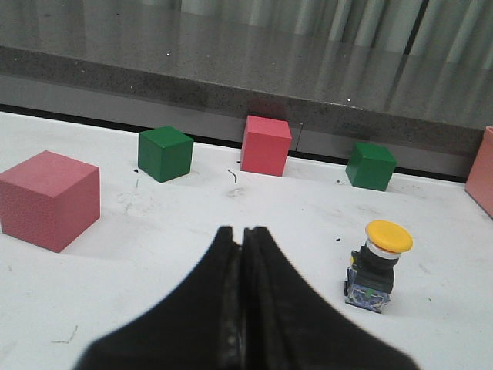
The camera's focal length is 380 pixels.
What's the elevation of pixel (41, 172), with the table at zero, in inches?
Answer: approximately 2.4 inches
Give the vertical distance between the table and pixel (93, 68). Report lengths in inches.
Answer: approximately 3.3 inches
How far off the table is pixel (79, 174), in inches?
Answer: approximately 2.4 inches
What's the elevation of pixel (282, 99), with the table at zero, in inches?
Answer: approximately 3.5 inches
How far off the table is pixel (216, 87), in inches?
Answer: approximately 3.5 inches
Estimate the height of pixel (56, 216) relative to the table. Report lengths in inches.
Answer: approximately 1.5 inches
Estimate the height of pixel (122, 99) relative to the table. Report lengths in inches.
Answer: approximately 1.8 inches
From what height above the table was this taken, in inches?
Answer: approximately 9.9 inches
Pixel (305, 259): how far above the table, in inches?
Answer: approximately 0.0 inches
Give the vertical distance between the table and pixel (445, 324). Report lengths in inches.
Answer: approximately 0.0 inches
